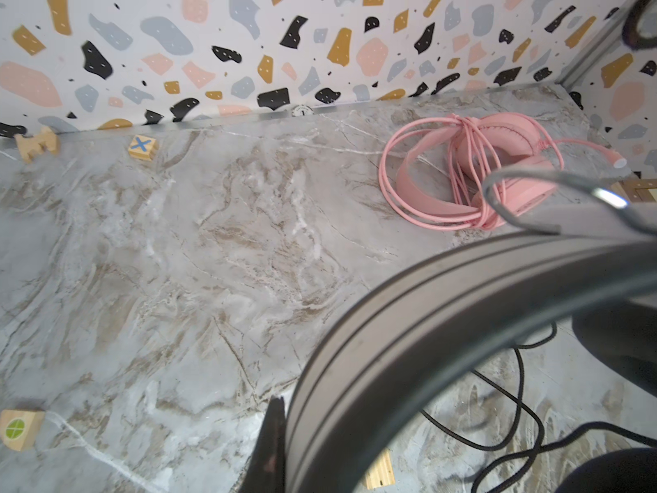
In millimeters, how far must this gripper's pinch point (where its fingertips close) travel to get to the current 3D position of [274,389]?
233

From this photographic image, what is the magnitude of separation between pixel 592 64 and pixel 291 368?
844mm

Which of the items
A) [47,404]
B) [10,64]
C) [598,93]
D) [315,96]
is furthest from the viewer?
[598,93]

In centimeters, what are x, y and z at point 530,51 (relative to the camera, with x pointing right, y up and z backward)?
(38.9, 35.5, -60.8)

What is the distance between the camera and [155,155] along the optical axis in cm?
39.0

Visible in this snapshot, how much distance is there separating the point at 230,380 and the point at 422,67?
0.584m

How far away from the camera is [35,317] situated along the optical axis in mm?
273

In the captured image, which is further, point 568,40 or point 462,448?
point 568,40

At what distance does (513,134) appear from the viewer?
41.3 centimetres

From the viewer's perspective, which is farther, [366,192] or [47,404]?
[366,192]

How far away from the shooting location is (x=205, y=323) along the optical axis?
31.0 cm

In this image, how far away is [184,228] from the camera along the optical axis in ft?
1.161

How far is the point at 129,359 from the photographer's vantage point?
0.913 feet

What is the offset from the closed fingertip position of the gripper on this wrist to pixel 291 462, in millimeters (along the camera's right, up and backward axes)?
(3, 10, 32)

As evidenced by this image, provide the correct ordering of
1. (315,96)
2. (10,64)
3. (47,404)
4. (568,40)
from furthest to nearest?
1. (568,40)
2. (315,96)
3. (10,64)
4. (47,404)

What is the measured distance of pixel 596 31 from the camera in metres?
0.625

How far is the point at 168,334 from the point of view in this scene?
0.297 m

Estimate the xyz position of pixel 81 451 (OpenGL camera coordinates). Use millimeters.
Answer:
(-242, -188, -237)

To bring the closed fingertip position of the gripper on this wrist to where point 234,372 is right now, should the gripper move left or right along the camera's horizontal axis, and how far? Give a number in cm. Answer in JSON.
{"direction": "left", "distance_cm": 9.6}

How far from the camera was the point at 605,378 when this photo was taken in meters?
0.393

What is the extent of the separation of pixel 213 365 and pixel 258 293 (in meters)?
0.093

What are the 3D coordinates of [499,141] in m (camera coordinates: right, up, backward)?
(0.233, 0.135, -0.420)

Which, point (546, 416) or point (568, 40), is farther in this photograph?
point (568, 40)

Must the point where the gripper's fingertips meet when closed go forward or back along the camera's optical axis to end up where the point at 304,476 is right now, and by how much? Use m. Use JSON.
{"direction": "back", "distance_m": 0.043}

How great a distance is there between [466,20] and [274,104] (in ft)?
1.110

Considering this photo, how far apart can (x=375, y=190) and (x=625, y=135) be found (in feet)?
1.892

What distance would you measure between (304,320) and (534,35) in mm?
652
